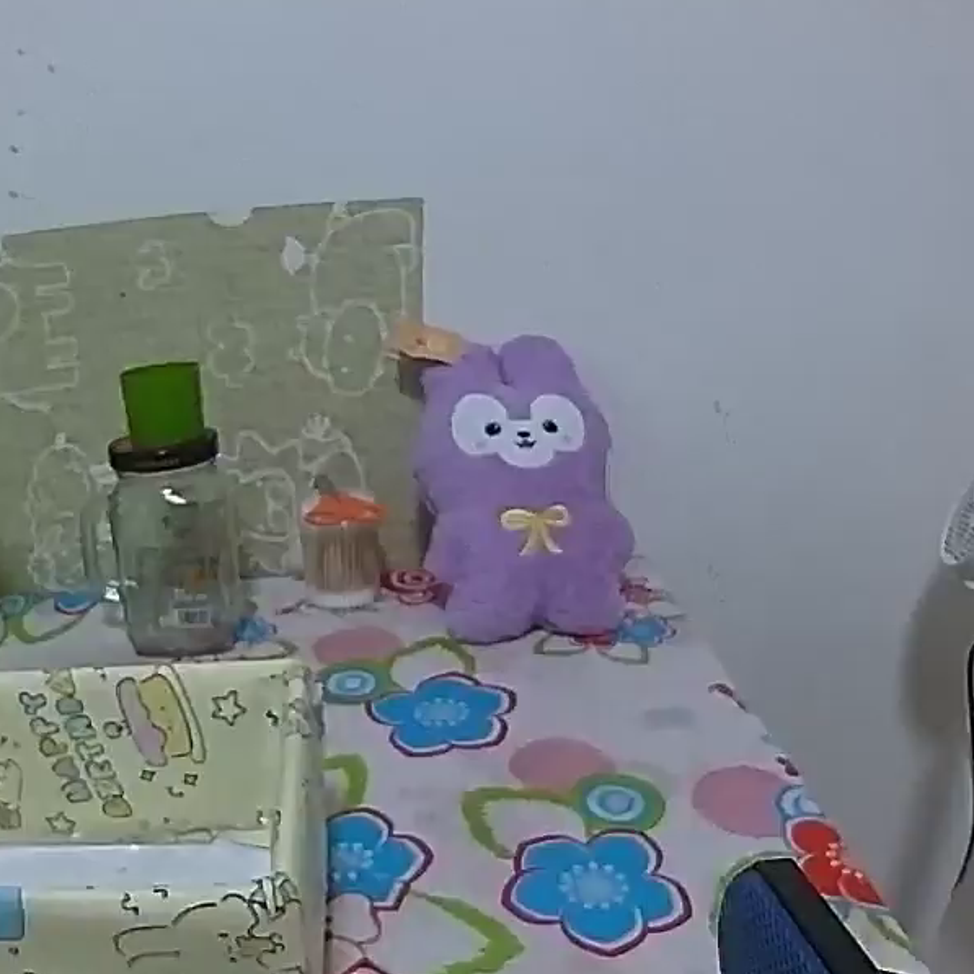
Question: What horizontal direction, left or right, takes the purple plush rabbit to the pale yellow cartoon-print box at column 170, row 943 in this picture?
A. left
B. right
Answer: A

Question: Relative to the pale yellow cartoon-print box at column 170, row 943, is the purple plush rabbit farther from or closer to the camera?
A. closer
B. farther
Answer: B

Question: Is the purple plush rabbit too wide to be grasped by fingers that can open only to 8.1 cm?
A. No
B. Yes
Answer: B

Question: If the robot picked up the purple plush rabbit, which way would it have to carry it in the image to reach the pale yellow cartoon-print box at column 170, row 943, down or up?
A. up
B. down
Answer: B

